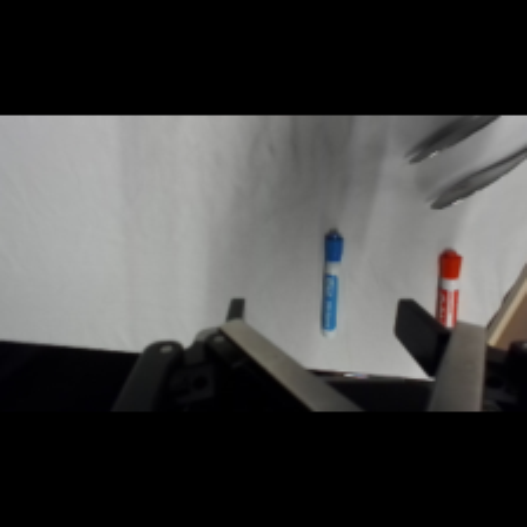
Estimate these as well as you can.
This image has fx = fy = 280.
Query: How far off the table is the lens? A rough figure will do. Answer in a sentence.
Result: The camera is 308 millimetres above the table.
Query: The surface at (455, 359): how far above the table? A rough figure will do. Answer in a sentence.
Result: The surface at (455, 359) is 231 millimetres above the table.
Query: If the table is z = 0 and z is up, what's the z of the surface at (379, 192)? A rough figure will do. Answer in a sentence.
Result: The surface at (379, 192) is 0 millimetres above the table.
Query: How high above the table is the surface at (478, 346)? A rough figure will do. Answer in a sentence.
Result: Relative to the table, the height of the surface at (478, 346) is 224 millimetres.
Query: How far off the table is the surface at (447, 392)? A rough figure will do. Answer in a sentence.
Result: The surface at (447, 392) is 246 millimetres above the table.
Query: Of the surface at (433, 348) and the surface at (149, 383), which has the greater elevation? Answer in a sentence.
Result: Of the surface at (433, 348) and the surface at (149, 383), the surface at (149, 383) is higher.
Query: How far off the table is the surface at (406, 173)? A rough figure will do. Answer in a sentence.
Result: Relative to the table, the height of the surface at (406, 173) is 0 millimetres.
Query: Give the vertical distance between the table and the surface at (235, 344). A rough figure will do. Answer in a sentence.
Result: Measured up from the table, the surface at (235, 344) is at 223 millimetres.
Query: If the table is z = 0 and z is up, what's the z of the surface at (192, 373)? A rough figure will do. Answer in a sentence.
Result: The surface at (192, 373) is 228 millimetres above the table.
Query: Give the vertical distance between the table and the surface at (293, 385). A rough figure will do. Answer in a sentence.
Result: The surface at (293, 385) is 245 millimetres above the table.
